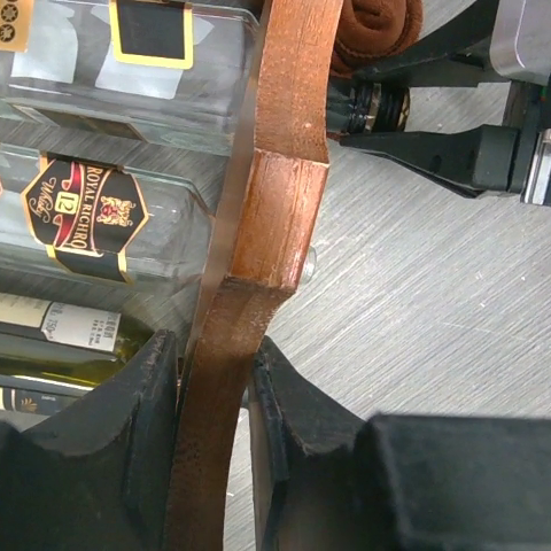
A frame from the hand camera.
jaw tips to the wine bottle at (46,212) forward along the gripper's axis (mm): 122
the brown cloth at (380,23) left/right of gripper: right
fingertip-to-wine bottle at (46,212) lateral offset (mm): left: 92
